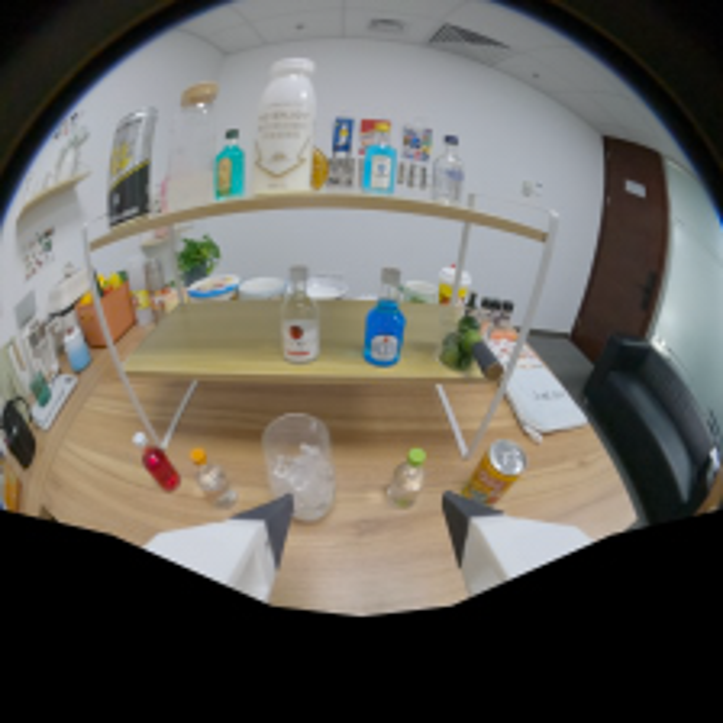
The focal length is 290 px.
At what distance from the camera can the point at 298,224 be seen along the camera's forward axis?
1.786 metres

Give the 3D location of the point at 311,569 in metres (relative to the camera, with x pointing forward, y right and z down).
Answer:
(0.246, -0.055, 0.228)

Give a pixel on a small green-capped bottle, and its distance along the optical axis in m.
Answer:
(408, 476), 0.276 m

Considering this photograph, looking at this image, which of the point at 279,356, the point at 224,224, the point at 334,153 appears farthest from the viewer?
the point at 224,224

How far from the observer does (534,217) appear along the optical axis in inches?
69.71

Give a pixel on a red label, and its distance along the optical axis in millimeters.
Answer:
(298, 317), 260 millimeters

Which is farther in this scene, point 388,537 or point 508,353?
point 508,353

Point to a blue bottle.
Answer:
(385, 327)

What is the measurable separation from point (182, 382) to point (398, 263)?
183.3 centimetres

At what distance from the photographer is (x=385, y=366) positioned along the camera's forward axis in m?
0.295

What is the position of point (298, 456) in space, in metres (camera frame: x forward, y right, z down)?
(0.304, -0.072, 0.106)

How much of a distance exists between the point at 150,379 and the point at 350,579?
538 mm

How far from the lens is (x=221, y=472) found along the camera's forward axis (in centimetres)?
27.8

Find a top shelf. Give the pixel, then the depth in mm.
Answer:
[324, 201], 184 mm

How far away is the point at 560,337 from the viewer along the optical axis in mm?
2481

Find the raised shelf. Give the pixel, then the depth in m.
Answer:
[227,346], 0.309 m

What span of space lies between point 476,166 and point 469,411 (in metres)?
2.003

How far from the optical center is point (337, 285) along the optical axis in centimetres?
73.2

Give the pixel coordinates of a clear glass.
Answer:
[298,463]

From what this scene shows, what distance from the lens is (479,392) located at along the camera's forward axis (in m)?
0.522

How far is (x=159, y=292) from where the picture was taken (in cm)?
61.0

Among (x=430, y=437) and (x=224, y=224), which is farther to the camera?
(x=224, y=224)

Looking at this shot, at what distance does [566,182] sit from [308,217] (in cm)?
227.8
